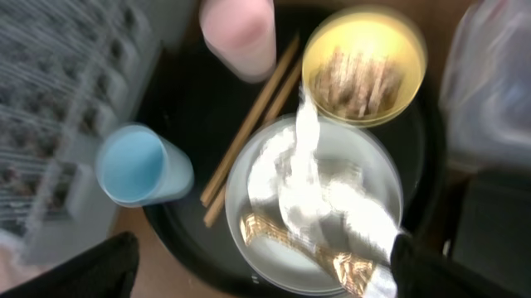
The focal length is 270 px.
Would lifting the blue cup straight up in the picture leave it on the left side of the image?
yes
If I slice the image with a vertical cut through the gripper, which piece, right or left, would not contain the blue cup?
right
